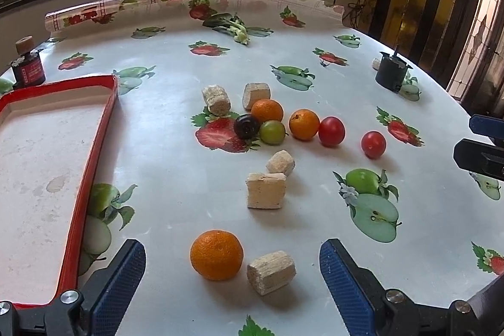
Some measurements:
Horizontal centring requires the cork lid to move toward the right.
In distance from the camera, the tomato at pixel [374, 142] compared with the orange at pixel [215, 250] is farther.
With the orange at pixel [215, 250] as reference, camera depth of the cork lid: farther.
